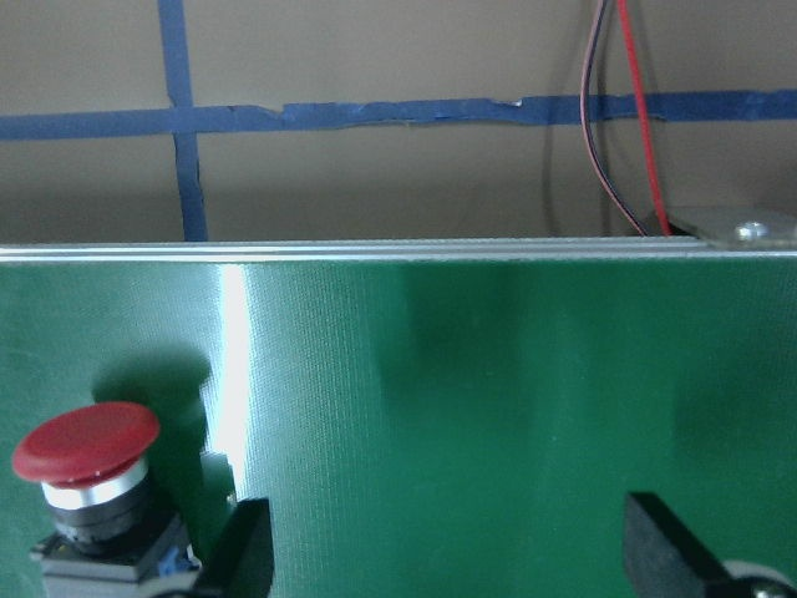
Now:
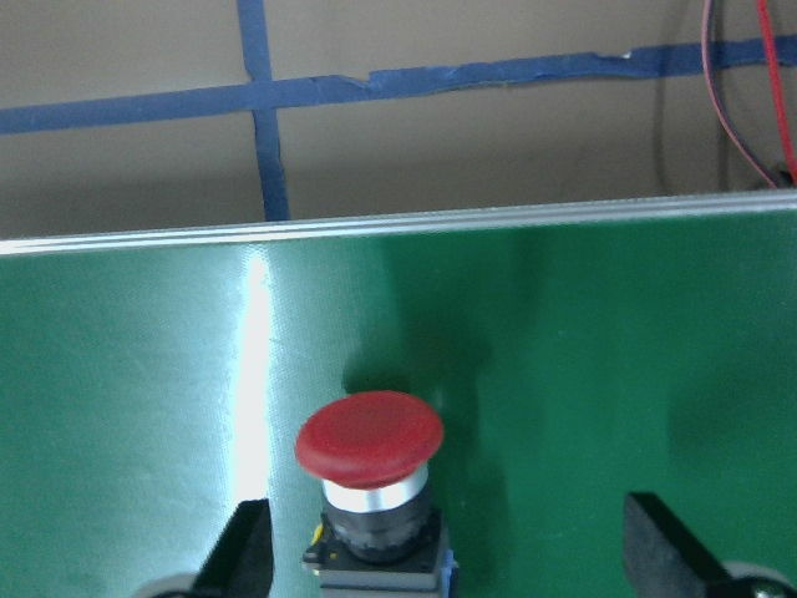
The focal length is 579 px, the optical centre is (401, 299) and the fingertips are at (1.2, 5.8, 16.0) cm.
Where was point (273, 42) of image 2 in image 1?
[194, 71]
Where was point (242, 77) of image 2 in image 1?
[164, 102]
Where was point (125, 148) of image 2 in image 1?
[53, 163]
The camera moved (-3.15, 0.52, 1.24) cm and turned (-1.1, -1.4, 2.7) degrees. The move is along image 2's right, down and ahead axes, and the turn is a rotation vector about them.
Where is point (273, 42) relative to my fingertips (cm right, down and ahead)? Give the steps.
Same point in image 1: (194, 71)
Lens distortion: small
Without the rotation = (194, 71) rotated by (1.1, 1.4, -2.7) degrees = (198, 70)
Disparity in x = 198 - 273 = -75 px
Pixels from centre = 198 - 401 = -203 px
Depth = (focal length × move right - pixels from centre × move ahead) / disparity = (579 × (-3.15) - (-203) × 1.24) / (-75) = (-1823.85 - (-251.72)) / (-75) = -1572.13 / (-75) = 21.0 cm
Right of the camera = (x - centre x) × depth / focal length = (273 - 401) × 21.0 / 579 = -4.6 cm
Down from the camera = (y - centre y) × depth / focal length = (42 - 299) × 21.0 / 579 = -9.3 cm
Offset = (right, down, depth) - fingertips = (-4.6, -9.3, 21.0) - (1.2, 5.8, 16.0) = (-5.8, -15.1, 5.0) cm
Would the fingertips close on that exact spot? no
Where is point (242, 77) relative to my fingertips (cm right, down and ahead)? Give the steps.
Same point in image 1: (164, 102)
Lens distortion: small
Without the rotation = (164, 102) rotated by (1.1, 1.4, -2.7) degrees = (170, 103)
Disparity in x = 170 - 242 = -72 px
Pixels from centre = 170 - 401 = -231 px
Depth = (focal length × move right - pixels from centre × move ahead) / disparity = (579 × (-3.15) - (-231) × 1.24) / (-72) = (-1823.85 - (-286.44)) / (-72) = -1537.41 / (-72) = 21.4 cm
Right of the camera = (x - centre x) × depth / focal length = (242 - 401) × 21.4 / 579 = -5.9 cm
Down from the camera = (y - centre y) × depth / focal length = (77 - 299) × 21.4 / 579 = -8.2 cm
Offset = (right, down, depth) - fingertips = (-5.9, -8.2, 21.4) - (1.2, 5.8, 16.0) = (-7.1, -14.0, 5.4) cm
Would the fingertips close on that exact spot? no
